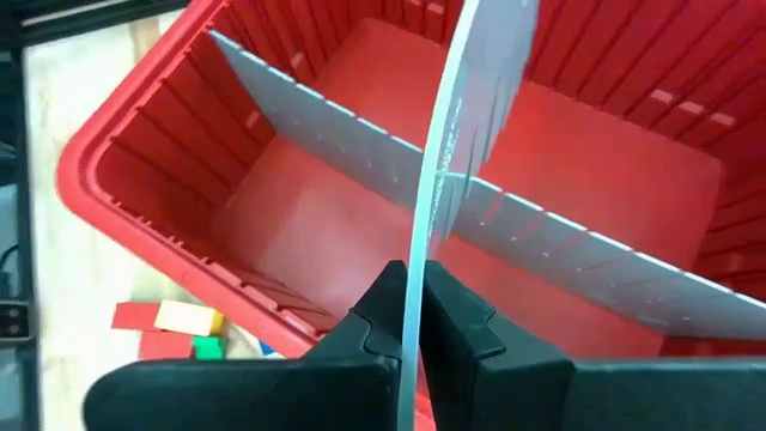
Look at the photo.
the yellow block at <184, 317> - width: 0.032m
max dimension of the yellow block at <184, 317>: 0.073m
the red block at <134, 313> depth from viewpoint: 0.448m
